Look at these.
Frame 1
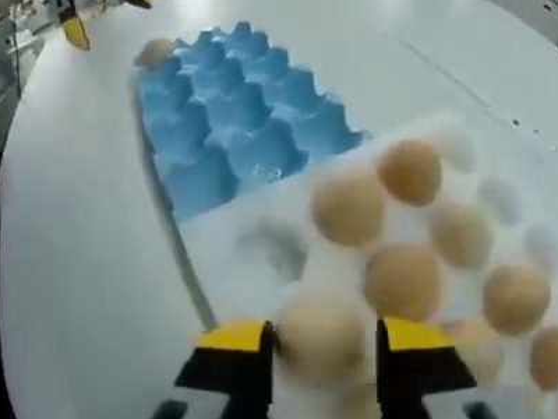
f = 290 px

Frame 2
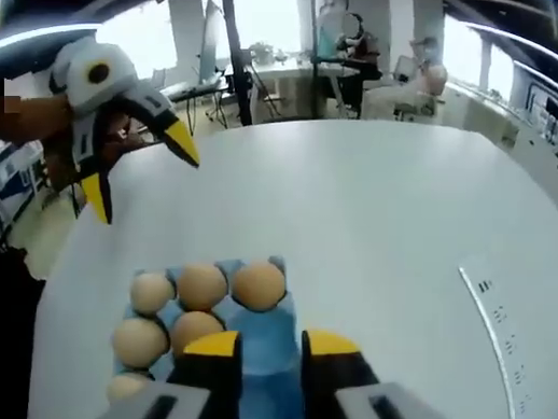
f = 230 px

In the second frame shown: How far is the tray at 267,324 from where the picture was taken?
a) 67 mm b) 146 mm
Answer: b
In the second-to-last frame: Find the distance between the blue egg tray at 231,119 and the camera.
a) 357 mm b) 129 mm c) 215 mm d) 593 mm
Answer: c
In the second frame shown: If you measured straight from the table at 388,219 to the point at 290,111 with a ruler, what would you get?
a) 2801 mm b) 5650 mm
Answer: a
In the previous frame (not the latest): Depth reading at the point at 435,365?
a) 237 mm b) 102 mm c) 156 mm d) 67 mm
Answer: d
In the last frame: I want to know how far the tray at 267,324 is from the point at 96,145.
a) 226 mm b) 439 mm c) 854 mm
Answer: a
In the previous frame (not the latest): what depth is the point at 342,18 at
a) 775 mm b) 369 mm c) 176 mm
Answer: b
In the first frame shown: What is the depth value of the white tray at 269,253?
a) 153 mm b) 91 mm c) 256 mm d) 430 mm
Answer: a
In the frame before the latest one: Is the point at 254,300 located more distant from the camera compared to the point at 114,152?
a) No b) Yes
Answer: a
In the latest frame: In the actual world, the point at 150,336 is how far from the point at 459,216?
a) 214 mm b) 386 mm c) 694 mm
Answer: b
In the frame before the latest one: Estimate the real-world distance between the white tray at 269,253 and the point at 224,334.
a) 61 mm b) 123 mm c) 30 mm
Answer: a
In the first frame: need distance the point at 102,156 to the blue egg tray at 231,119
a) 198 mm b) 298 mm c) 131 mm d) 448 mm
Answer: c
